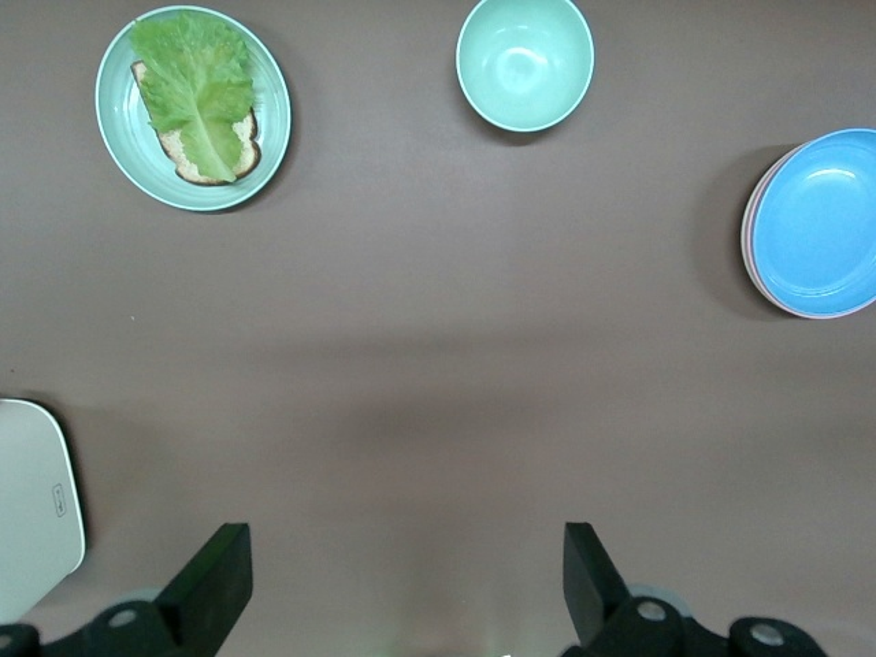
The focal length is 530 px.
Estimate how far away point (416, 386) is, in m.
0.629
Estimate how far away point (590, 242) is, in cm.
59.9
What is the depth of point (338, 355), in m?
0.621
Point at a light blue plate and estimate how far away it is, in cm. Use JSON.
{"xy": [813, 233], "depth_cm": 58.8}
